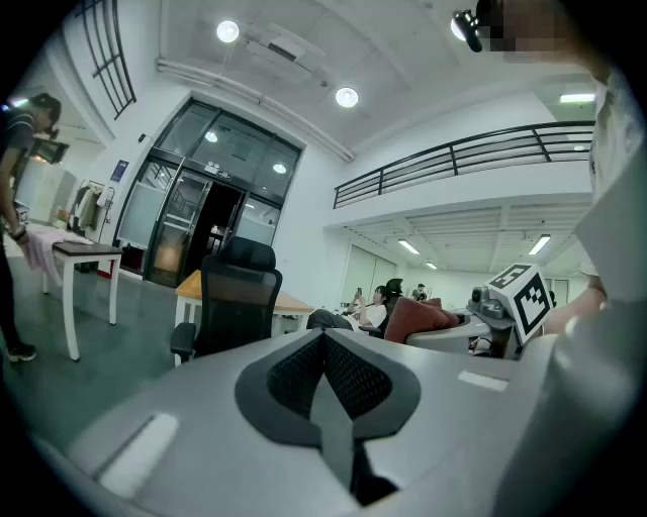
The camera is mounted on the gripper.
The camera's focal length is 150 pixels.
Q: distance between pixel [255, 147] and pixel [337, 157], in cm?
240

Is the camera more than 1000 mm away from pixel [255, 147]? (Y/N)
Y

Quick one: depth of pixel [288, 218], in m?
3.50

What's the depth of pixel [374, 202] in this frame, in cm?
284

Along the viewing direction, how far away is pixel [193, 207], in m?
2.49

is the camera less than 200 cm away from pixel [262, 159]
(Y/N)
N

